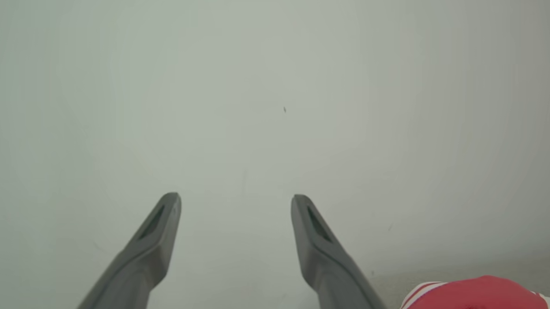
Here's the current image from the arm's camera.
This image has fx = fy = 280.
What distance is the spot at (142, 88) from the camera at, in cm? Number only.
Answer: 47.7
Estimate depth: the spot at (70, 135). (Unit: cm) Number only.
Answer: 48.0
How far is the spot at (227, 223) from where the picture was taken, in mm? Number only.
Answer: 532
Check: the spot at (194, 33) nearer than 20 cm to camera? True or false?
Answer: False
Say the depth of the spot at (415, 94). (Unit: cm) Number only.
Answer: 51.4
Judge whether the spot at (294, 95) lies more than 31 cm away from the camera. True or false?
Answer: True
